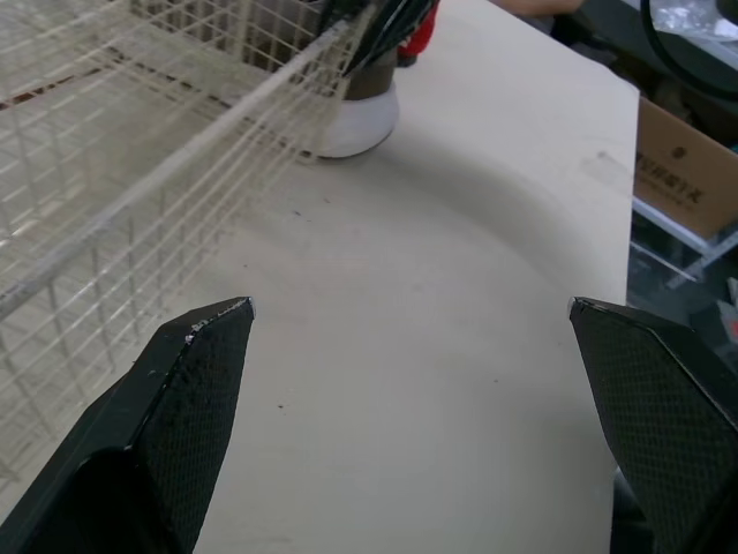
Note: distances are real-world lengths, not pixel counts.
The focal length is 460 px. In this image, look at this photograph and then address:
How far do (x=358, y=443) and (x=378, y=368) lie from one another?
0.038 metres

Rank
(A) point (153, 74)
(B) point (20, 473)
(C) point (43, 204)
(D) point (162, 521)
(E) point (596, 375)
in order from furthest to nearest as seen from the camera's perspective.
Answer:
(A) point (153, 74), (C) point (43, 204), (B) point (20, 473), (E) point (596, 375), (D) point (162, 521)

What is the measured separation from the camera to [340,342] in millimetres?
216

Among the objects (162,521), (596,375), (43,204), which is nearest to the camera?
(162,521)

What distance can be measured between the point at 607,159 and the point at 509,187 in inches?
6.49

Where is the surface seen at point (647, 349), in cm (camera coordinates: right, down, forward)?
(4.5, 1.2, 7.4)

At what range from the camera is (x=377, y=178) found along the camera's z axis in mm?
294

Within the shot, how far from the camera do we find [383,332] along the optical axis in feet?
0.747

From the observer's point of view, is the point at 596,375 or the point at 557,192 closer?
the point at 596,375

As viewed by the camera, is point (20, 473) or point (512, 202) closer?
point (20, 473)

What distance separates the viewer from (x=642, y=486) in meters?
0.075

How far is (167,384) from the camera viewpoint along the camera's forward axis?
6.3cm

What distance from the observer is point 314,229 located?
0.825ft

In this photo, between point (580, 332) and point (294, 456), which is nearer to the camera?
point (580, 332)

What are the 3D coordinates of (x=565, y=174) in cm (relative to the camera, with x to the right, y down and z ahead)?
(16.6, -8.7, 39.0)

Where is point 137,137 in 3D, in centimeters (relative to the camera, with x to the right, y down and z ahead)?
(-12.8, -7.6, 24.6)

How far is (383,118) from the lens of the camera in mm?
317

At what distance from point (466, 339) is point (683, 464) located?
0.178m

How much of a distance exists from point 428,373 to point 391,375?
0.065ft

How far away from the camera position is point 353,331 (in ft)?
0.728

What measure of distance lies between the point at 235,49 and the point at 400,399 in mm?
234

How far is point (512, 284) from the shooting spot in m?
0.281

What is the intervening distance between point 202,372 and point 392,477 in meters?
0.136
